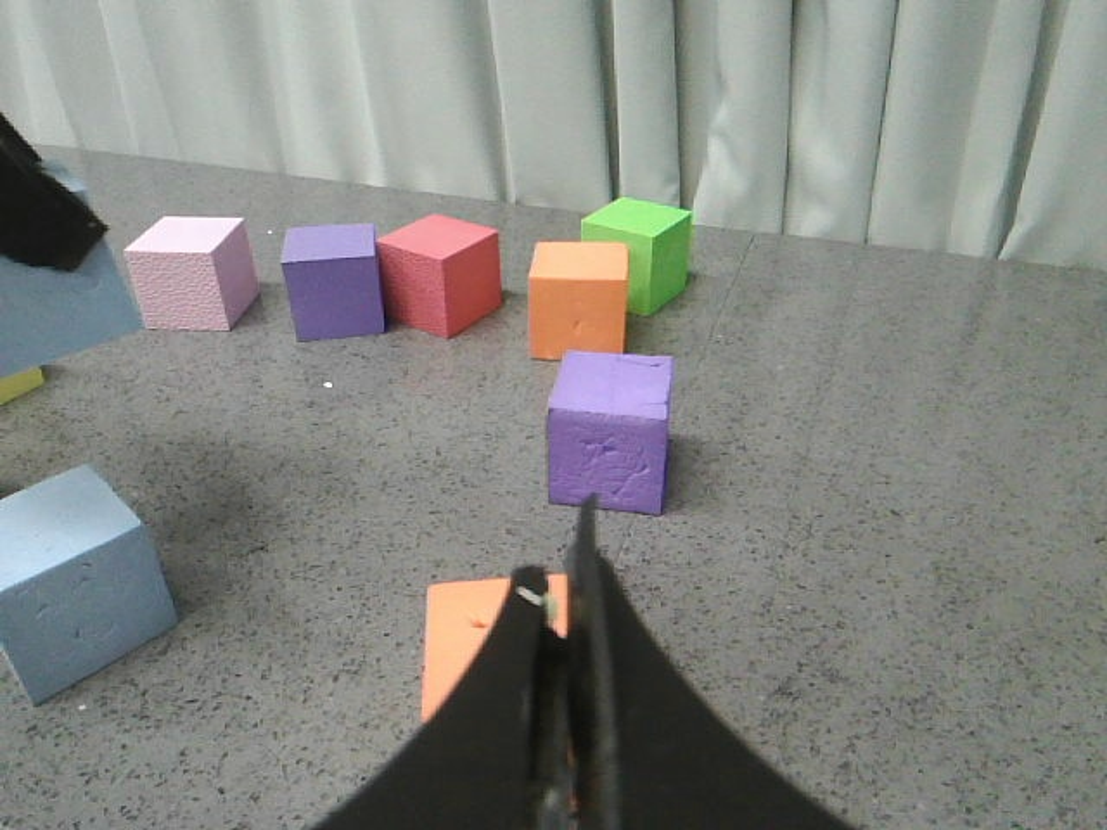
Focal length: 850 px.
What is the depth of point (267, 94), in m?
0.861
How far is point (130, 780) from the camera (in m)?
0.314
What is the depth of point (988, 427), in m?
0.495
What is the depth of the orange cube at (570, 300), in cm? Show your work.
Real size ≈ 6.1 cm
Endpoints: (530, 300), (627, 300)
Size in pixels = 627 - 530 = 97 px
Depth = focal length × real size / size in pixels = 850 × 6.1 / 97 = 53.5 cm
